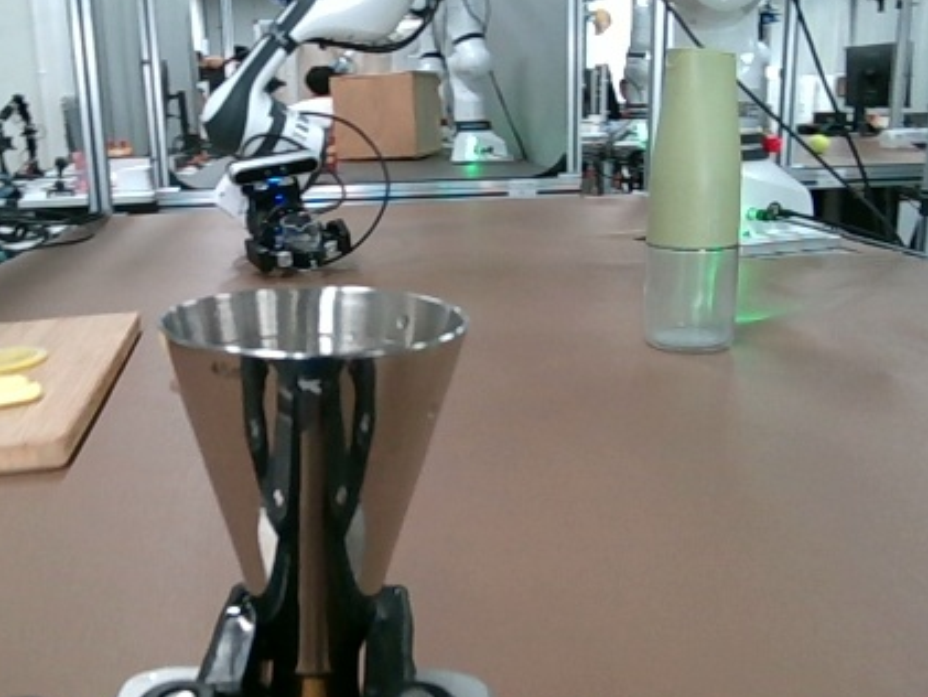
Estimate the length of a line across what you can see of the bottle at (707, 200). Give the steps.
Real size ≈ 6.5 cm
Endpoints: (652, 199), (740, 202)
Apparent size = √((740 − 652)² + (202 − 199)²) = 88 px
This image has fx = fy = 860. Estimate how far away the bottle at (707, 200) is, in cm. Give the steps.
Depth = focal length × real size / apparent size = 860 × 6.5 / 88 = 63.5 cm
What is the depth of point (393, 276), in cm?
103.3
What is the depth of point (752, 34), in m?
1.024
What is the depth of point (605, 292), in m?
0.905
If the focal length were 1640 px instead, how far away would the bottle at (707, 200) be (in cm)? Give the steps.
Depth = focal length × real size / apparent size = 1640 × 6.5 / 88 = 121.1 cm
